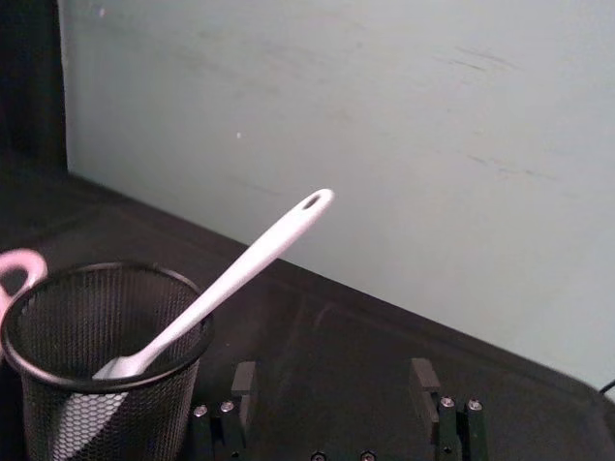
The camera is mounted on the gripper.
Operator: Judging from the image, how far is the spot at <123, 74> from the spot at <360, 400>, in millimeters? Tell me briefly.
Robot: As the crow flies, the spot at <123, 74> to the spot at <360, 400> is 776mm.
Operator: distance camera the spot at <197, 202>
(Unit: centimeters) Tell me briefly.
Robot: The spot at <197, 202> lies at roughly 83.5cm from the camera.
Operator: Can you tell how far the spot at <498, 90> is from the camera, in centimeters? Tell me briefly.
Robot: The spot at <498, 90> lies at roughly 59.7cm from the camera.
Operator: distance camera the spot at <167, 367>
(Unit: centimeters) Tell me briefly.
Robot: The spot at <167, 367> lies at roughly 16.3cm from the camera.
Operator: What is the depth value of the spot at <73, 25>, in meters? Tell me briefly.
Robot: The spot at <73, 25> has a depth from the camera of 0.769m.
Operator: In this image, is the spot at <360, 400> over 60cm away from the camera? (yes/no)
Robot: no
